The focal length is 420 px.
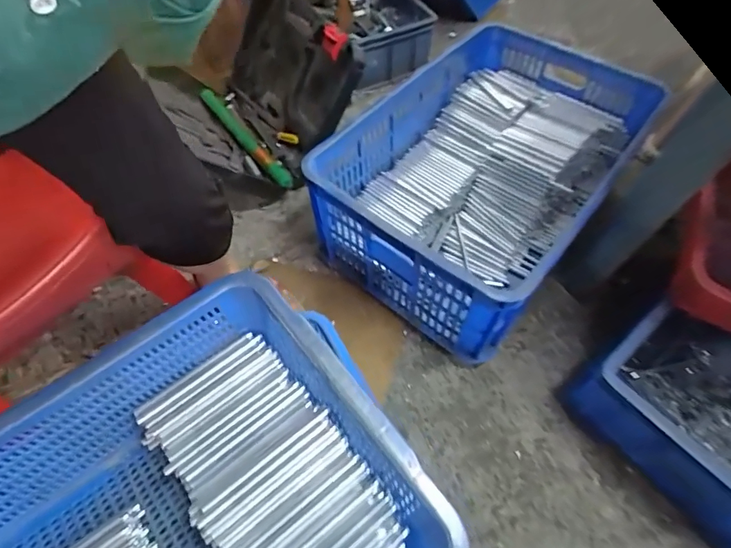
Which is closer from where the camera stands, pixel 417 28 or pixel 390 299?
pixel 390 299

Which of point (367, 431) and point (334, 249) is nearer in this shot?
point (367, 431)

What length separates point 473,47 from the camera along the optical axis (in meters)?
1.005

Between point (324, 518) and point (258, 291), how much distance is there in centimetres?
22.9

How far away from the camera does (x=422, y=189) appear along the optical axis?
35.26 inches

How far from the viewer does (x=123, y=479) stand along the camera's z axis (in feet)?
1.542

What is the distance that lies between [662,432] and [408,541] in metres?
0.391

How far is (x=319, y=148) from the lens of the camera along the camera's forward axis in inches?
28.79

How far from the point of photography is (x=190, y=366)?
47.4cm

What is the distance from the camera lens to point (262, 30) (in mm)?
1085

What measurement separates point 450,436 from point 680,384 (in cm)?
40.1

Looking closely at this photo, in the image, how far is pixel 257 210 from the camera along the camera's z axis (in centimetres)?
100.6

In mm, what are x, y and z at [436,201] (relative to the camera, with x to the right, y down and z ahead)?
(147, -152, 880)

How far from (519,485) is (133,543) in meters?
0.546

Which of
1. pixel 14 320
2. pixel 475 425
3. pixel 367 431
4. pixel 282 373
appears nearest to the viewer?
pixel 367 431

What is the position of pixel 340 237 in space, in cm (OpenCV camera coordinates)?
(-4.8, -6.9, 80.1)

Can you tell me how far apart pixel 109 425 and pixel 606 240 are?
3.023ft

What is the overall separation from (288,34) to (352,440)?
3.163 feet

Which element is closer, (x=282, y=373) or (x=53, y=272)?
(x=282, y=373)

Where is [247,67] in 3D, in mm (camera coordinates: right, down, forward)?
(-322, -564, 1155)

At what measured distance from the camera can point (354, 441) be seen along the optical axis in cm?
41.6

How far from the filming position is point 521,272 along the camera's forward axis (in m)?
0.842

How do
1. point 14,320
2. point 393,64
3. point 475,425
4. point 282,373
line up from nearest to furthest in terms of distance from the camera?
1. point 282,373
2. point 14,320
3. point 475,425
4. point 393,64
